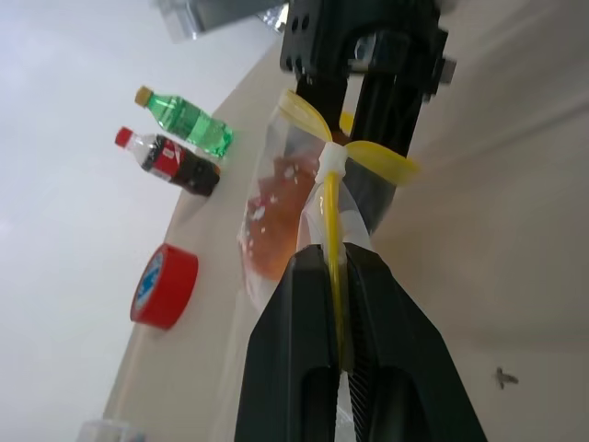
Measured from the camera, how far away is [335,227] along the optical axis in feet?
0.307

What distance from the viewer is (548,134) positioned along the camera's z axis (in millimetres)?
159

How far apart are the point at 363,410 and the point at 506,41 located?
220mm

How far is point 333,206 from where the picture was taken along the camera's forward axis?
0.327ft

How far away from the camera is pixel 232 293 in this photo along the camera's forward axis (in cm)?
35.7

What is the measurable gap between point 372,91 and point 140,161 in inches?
20.22

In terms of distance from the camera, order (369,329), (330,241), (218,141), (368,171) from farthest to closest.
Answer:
(218,141) → (368,171) → (330,241) → (369,329)

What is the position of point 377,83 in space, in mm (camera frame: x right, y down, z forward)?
(33, -55, 145)

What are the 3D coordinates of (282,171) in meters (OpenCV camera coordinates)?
(-0.006, -0.023, 0.166)

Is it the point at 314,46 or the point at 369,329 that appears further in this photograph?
the point at 314,46

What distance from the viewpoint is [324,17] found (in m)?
0.138

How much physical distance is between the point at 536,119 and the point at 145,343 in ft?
1.759

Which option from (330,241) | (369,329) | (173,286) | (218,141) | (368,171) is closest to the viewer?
(369,329)

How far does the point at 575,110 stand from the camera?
6.02 inches

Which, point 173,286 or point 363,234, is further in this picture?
point 173,286

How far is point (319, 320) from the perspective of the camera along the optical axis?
0.214 ft

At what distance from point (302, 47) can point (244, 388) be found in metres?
0.137

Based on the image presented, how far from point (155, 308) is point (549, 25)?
0.442 metres

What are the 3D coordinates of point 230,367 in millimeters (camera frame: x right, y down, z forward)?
(-54, 119, 296)

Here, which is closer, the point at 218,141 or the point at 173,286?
the point at 173,286

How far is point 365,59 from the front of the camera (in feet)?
0.459

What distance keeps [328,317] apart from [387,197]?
10.1 cm

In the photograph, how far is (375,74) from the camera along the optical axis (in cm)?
14.3
